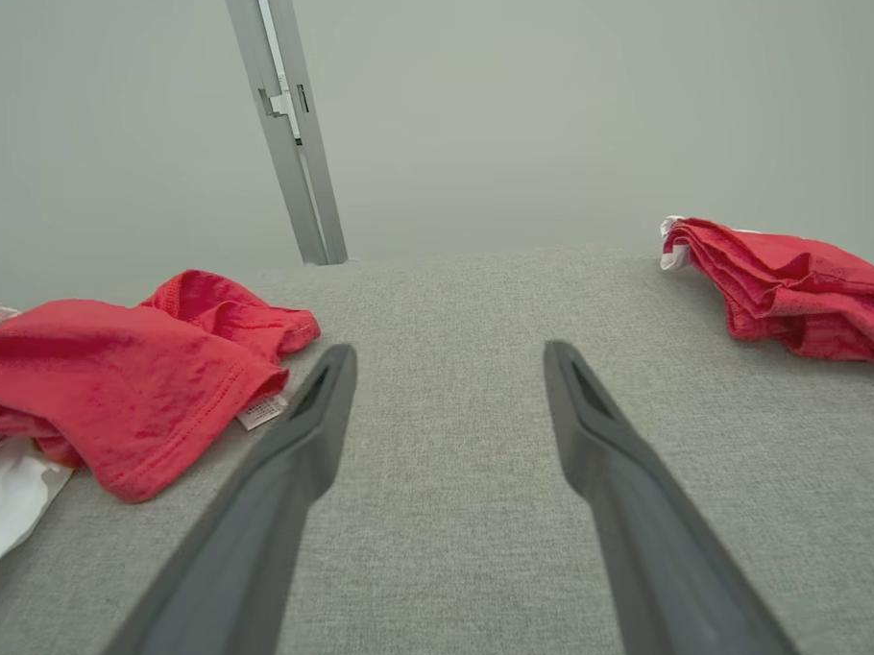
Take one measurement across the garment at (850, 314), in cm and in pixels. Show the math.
Physical span ~ 5.6 cm
Opposite edges: (842, 359), (862, 260)
Span in pixels = sqrt((862 - 842)**2 + (359 - 260)**2) = 101 px
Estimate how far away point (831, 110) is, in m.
0.63
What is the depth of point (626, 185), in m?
0.69
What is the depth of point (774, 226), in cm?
71.8
